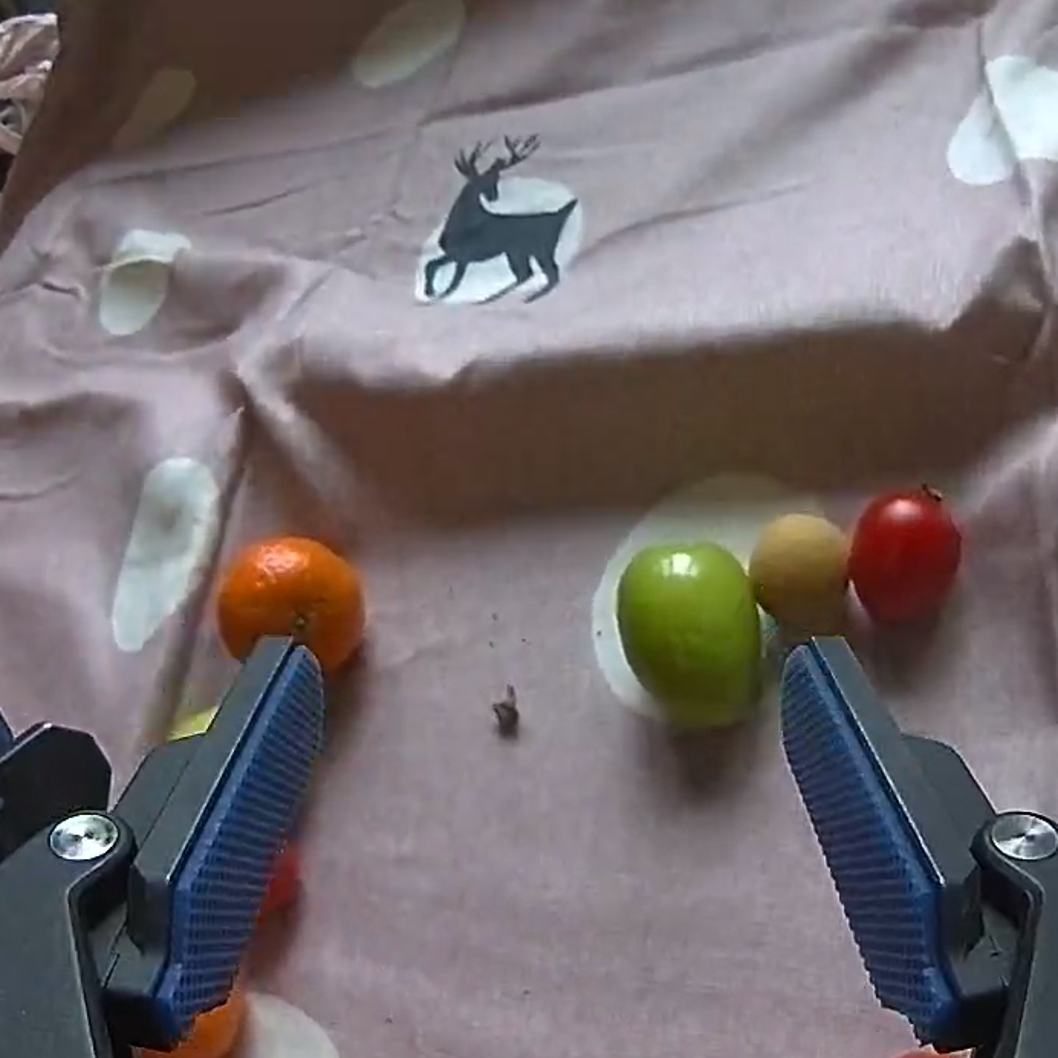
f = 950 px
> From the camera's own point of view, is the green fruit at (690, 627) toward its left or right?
right
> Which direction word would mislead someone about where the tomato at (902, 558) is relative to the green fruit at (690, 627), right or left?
left
